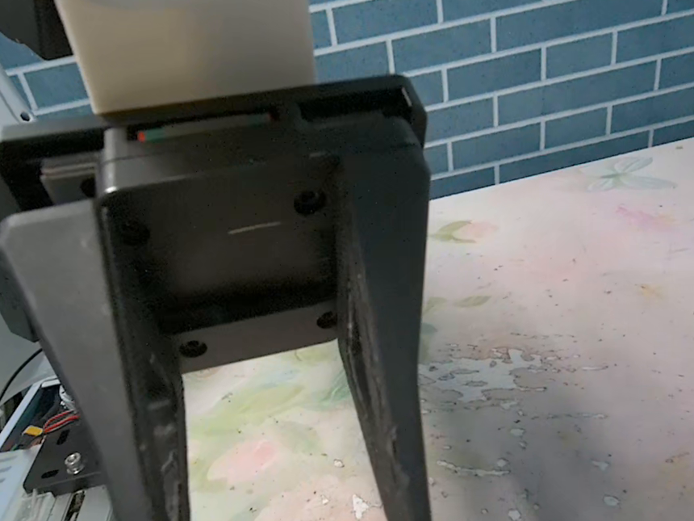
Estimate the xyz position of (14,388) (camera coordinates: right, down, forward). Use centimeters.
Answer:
(-28.0, 10.4, 46.0)

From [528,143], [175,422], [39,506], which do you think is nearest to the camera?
[175,422]

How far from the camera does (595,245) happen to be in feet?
1.64

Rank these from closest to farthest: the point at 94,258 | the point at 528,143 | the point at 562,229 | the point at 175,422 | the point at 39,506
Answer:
the point at 94,258 < the point at 175,422 < the point at 39,506 < the point at 562,229 < the point at 528,143

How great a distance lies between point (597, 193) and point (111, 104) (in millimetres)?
575

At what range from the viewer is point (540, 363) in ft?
1.21

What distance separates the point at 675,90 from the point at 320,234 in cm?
77.1

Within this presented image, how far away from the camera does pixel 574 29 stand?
68.9 cm

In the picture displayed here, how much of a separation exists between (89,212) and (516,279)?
16.54 inches

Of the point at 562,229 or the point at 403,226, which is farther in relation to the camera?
the point at 562,229

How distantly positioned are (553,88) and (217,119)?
26.74 inches

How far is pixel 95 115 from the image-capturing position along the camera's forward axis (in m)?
0.12

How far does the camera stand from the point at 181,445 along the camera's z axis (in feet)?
0.41

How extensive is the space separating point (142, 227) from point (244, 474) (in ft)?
0.82

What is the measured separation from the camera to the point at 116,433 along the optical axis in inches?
3.42

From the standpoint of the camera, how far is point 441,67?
68.5 centimetres

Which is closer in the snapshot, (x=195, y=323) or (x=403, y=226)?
(x=403, y=226)

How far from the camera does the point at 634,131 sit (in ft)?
2.45

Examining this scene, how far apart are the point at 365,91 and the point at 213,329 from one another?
0.06m

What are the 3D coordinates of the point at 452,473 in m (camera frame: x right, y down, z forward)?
(0.060, 0.113, 0.296)

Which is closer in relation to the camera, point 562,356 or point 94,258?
point 94,258

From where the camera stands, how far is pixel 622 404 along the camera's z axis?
1.049ft

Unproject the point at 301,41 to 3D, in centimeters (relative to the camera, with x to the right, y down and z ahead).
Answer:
(-1.0, -4.7, 13.6)
